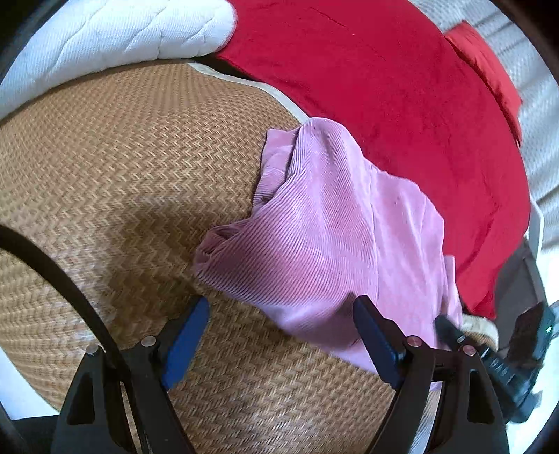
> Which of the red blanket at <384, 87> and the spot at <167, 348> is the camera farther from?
The red blanket at <384, 87>.
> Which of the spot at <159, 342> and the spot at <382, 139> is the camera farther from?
The spot at <382, 139>.
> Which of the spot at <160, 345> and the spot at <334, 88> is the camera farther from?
The spot at <334, 88>.
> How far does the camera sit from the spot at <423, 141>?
About 36.4cm.
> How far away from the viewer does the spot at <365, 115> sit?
About 34.7cm.
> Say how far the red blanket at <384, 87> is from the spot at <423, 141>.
About 15.1cm.
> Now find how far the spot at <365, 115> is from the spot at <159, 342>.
About 45.6cm.
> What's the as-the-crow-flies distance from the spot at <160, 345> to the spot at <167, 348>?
About 0.4cm.
